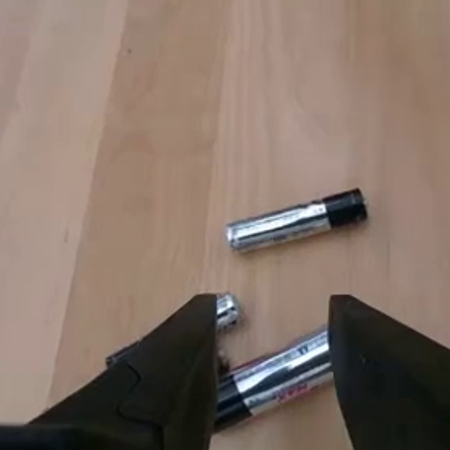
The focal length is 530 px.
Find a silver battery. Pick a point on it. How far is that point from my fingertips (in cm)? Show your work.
Where the fingertips would meet: pixel (283, 321), depth ≈ 11.0 cm
Silver battery: pixel (275, 376), depth ≈ 14.1 cm
Ahead = object depth - fingertip depth = 14.1 - 11.0 = 3.1 cm
Right of the fingertips ≈ 0.1 cm
Down from the fingertips ≈ 2.0 cm
Total distance = √(ahead² + right² + down²) = √(3.1² + 0.1² + 2.0²) = 3.7 cm
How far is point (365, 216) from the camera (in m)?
0.15
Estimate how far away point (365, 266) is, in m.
0.15
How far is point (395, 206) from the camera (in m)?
0.16
